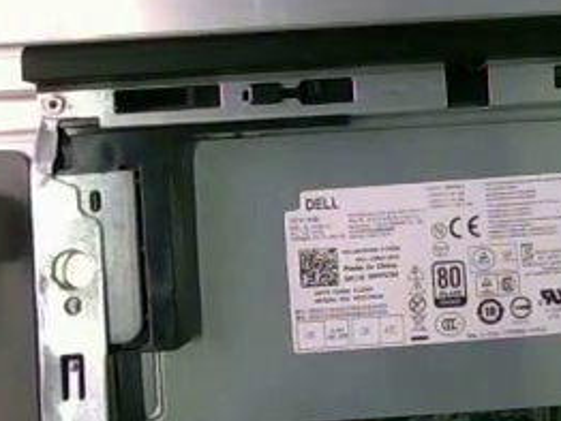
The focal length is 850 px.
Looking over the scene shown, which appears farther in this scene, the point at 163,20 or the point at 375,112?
the point at 163,20

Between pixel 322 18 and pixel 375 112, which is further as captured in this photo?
pixel 322 18

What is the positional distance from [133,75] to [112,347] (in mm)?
68

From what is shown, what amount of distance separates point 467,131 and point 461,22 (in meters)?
0.029

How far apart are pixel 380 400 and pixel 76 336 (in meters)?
0.079

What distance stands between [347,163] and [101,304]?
71 mm

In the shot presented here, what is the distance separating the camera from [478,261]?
221mm

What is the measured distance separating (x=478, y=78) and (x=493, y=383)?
0.265 feet

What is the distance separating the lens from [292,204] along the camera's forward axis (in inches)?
8.87

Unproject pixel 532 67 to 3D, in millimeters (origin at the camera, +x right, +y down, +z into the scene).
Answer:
(64, -37, 209)

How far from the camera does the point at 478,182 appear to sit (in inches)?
8.66

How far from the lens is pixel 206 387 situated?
0.229m

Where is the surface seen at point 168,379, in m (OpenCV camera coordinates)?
(-0.029, 0.044, 0.230)

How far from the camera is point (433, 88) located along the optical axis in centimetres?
21.1

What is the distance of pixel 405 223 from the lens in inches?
8.76

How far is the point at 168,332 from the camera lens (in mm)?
221

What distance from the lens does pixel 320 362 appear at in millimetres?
226

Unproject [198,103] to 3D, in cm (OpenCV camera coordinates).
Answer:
(-2.0, -2.7, 21.8)

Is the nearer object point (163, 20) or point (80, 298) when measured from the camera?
point (80, 298)

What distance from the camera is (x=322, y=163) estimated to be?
224mm

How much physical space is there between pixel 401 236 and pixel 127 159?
0.073m
